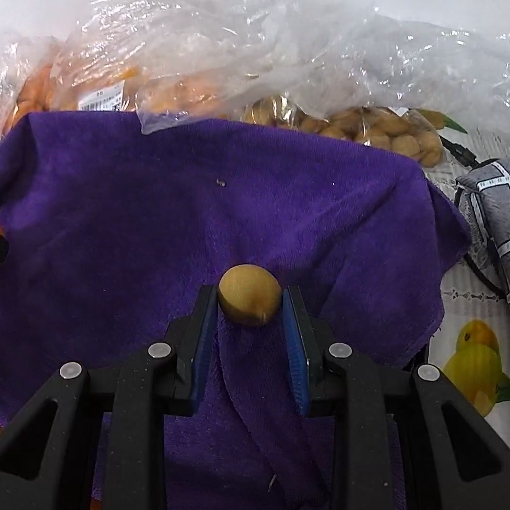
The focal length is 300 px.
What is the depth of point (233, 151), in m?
0.175
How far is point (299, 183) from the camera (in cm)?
16.8
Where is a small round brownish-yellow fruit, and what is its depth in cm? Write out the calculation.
Position in the image: (247, 292)
Endpoints: (218, 295), (281, 295)
Size in pixels = 281 − 218 = 63 px
Physical size ≈ 2.5 cm
Depth = focal length × physical size / size in pixels = 300 × 2.5 / 63 = 11.9 cm
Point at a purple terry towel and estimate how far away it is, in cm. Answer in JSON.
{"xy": [117, 221], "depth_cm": 17.4}
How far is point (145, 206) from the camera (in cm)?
17.9
